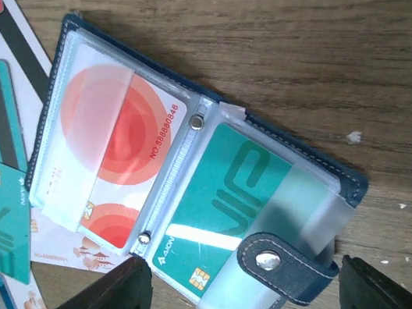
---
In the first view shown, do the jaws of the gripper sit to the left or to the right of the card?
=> right
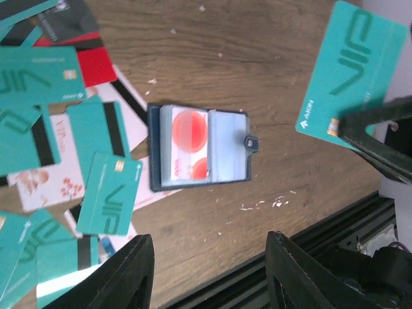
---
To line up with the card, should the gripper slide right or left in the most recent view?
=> right
